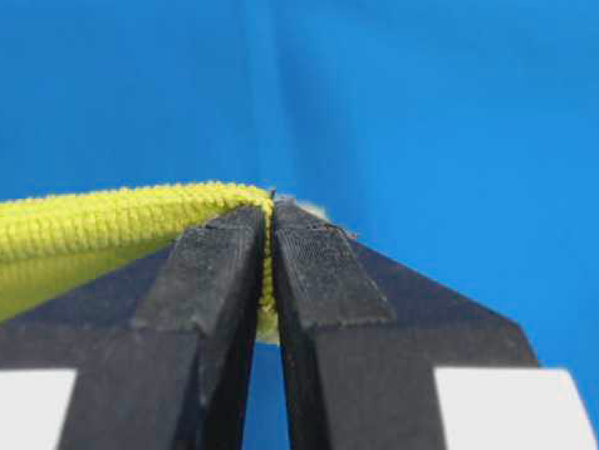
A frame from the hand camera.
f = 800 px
line length the surface at 112,396 to the surface at 438,76 (millimetres) ... 178
depth to the surface at 526,308 (millimetres) ... 207
farther object (the surface at 438,76 | the surface at 175,273) ... surface at 438,76
